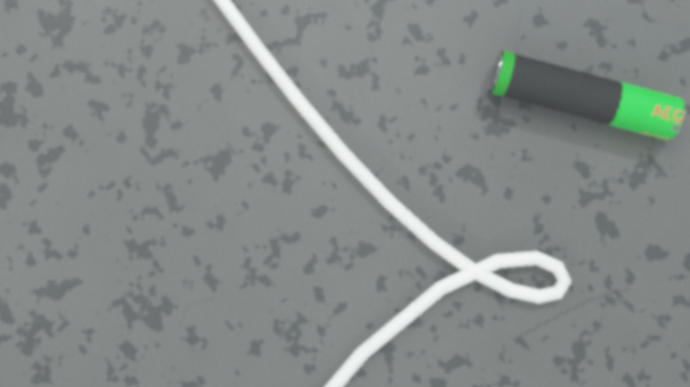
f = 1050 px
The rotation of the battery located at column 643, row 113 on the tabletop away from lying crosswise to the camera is 15°.
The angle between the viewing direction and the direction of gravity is 3°.
